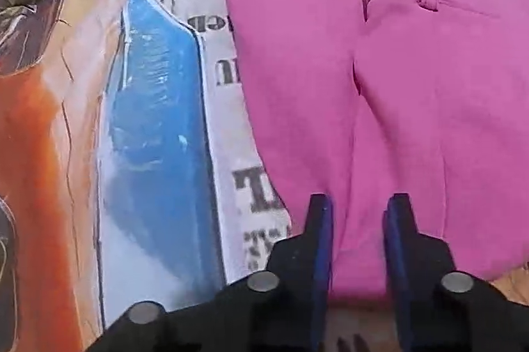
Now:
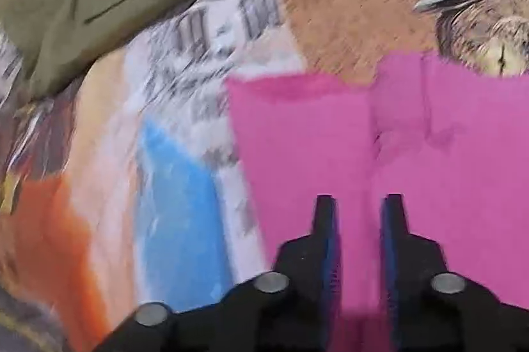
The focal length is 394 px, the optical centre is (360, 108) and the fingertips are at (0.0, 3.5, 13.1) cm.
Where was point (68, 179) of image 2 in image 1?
[42, 63]
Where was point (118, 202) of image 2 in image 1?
[91, 69]
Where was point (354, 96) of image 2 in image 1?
out of view
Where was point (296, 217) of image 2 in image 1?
[279, 70]
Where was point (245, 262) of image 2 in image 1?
[222, 107]
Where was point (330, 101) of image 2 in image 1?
out of view
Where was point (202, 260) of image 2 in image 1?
[173, 110]
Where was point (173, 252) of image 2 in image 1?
[143, 105]
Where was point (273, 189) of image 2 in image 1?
[259, 45]
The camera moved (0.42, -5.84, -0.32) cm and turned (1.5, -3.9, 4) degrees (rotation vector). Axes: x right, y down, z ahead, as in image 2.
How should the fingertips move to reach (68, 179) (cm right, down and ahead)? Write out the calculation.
Match in image 1: (42, 63)
Lens distortion: too large to triangulate
Depth ≈ 21.0 cm
Right of the camera ≈ -19.9 cm
Down from the camera ≈ 4.8 cm
From the fingertips = (right, down, depth) − fingertips = (-19.9, 4.8, 21.0) − (0.0, 3.5, 13.1) = (-19.9, 1.3, 7.9) cm
Between the fingers? no
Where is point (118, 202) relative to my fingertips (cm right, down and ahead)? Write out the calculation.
Match in image 1: (91, 69)
Lens distortion: too large to triangulate
Depth ≈ 18.2 cm
Right of the camera ≈ -13.3 cm
Down from the camera ≈ 5.2 cm
From the fingertips = (right, down, depth) − fingertips = (-13.3, 5.2, 18.2) − (0.0, 3.5, 13.1) = (-13.3, 1.7, 5.1) cm
Between the fingers? no
